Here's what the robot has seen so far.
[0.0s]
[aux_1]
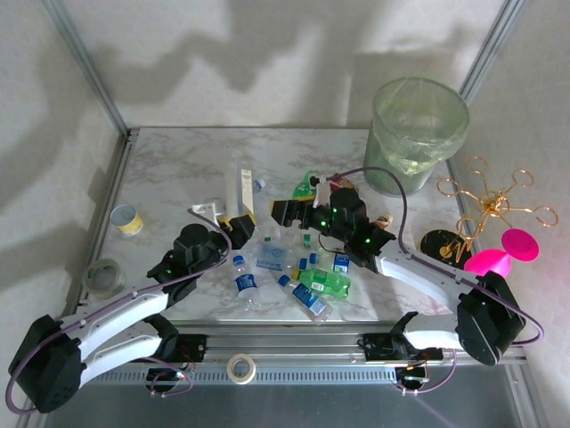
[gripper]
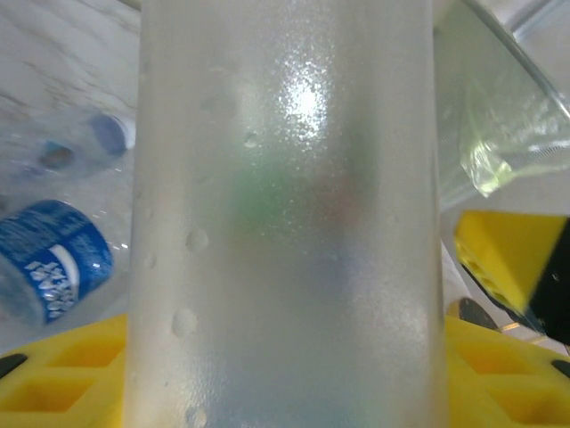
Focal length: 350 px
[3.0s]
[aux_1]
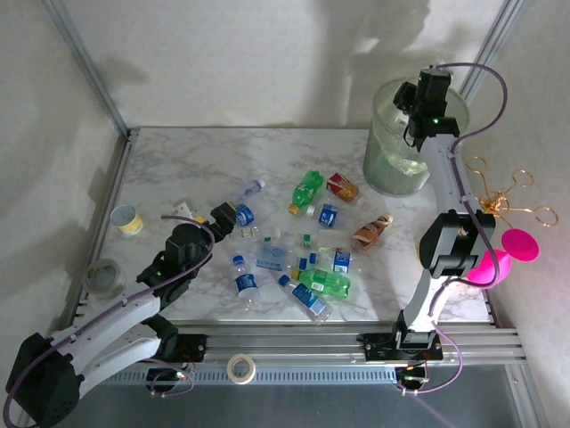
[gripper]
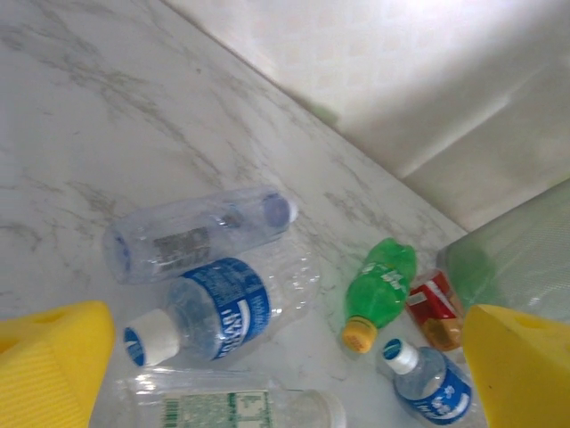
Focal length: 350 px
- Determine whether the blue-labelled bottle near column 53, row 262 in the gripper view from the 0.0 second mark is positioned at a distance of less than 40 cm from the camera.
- Yep
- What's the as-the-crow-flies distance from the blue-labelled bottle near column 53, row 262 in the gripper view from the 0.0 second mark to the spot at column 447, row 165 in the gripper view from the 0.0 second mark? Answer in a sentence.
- The blue-labelled bottle near column 53, row 262 in the gripper view from the 0.0 second mark and the spot at column 447, row 165 in the gripper view from the 0.0 second mark are 45.5 cm apart.
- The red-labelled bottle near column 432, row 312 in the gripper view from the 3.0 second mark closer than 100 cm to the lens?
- Yep
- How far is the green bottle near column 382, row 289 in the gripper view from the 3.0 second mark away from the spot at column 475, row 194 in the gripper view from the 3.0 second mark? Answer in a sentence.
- The green bottle near column 382, row 289 in the gripper view from the 3.0 second mark and the spot at column 475, row 194 in the gripper view from the 3.0 second mark are 46.6 cm apart.
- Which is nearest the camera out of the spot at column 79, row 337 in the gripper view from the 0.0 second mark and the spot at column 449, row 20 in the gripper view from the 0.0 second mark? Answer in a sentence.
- Of the spot at column 79, row 337 in the gripper view from the 0.0 second mark and the spot at column 449, row 20 in the gripper view from the 0.0 second mark, the shallower in depth is the spot at column 79, row 337 in the gripper view from the 0.0 second mark.
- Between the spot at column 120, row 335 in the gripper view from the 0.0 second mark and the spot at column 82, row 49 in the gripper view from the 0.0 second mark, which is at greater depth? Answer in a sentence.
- Given the spot at column 120, row 335 in the gripper view from the 0.0 second mark and the spot at column 82, row 49 in the gripper view from the 0.0 second mark, the farther one from the lens is the spot at column 82, row 49 in the gripper view from the 0.0 second mark.
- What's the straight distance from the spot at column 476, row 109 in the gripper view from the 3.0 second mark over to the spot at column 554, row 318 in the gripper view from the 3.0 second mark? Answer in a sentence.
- The real-world distance between the spot at column 476, row 109 in the gripper view from the 3.0 second mark and the spot at column 554, row 318 in the gripper view from the 3.0 second mark is approximately 32.9 cm.
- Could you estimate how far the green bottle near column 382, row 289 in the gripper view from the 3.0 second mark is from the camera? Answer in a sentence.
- Looking through the camera, the green bottle near column 382, row 289 in the gripper view from the 3.0 second mark is about 36.2 cm away.
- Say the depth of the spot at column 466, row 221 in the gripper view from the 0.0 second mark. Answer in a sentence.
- From the lens, the spot at column 466, row 221 in the gripper view from the 0.0 second mark is about 18.3 cm away.
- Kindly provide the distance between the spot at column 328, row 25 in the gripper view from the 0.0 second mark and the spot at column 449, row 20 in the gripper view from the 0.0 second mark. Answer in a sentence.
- distance from the spot at column 328, row 25 in the gripper view from the 0.0 second mark to the spot at column 449, row 20 in the gripper view from the 0.0 second mark is roughly 49.0 cm
